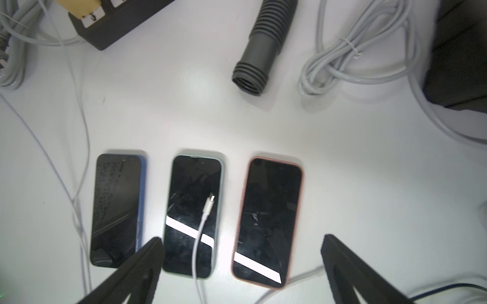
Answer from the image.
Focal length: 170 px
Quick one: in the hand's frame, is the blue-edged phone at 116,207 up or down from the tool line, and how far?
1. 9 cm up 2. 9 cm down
2
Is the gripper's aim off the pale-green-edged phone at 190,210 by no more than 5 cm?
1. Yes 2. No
2
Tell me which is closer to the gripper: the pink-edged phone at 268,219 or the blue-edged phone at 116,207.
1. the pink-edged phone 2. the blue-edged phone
1
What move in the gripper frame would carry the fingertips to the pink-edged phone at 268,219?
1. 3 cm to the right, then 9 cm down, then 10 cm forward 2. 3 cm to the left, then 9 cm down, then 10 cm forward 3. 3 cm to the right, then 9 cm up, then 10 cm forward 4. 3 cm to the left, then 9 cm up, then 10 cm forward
1
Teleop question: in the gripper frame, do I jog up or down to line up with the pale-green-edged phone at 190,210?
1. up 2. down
2
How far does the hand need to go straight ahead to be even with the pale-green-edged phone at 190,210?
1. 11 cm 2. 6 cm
1
